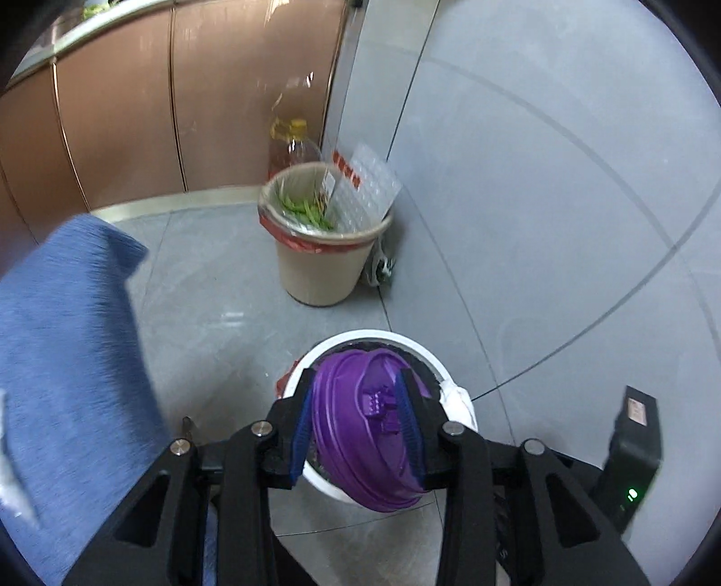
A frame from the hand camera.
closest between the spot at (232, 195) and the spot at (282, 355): the spot at (282, 355)
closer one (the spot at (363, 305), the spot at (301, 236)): the spot at (301, 236)
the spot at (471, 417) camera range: 30 centimeters
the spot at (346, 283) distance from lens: 66 centimeters
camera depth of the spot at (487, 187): 34 centimeters
